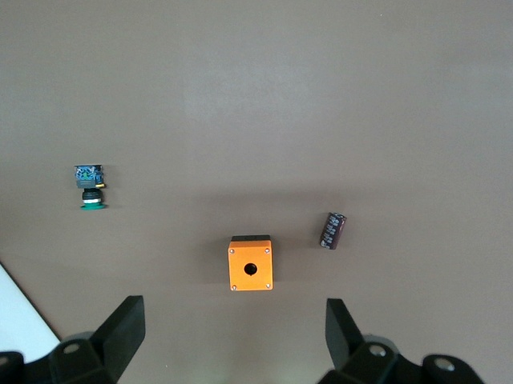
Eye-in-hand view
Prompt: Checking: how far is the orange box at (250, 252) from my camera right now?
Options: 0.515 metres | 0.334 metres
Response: 0.515 metres

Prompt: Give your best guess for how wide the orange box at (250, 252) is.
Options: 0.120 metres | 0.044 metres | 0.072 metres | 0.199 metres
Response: 0.072 metres

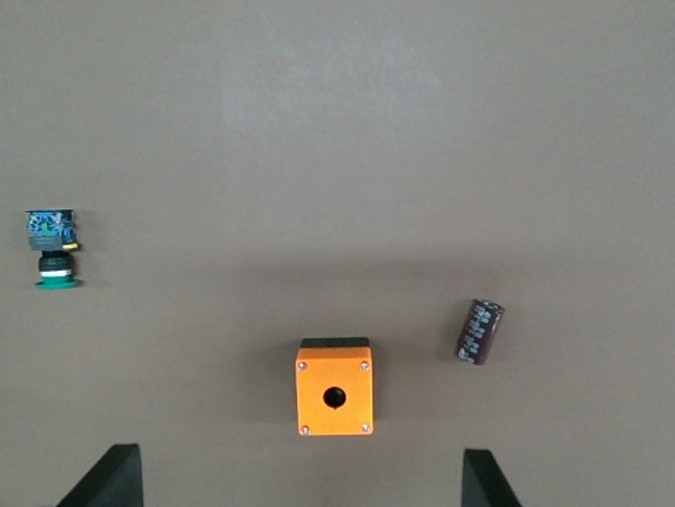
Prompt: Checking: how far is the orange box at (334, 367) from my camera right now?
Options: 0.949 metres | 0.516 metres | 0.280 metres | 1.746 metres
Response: 0.516 metres

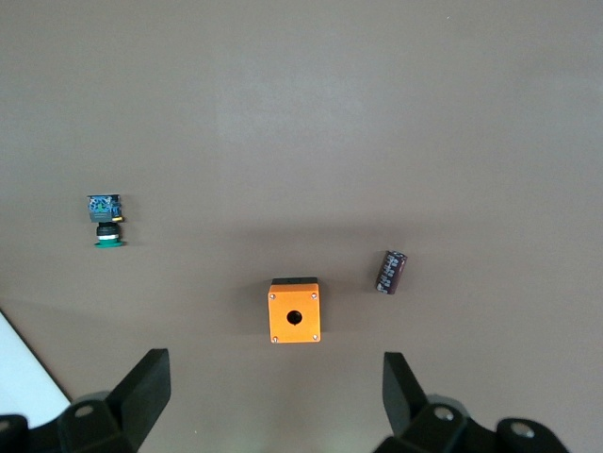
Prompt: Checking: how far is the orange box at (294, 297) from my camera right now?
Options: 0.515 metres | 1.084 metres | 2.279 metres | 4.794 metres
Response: 0.515 metres

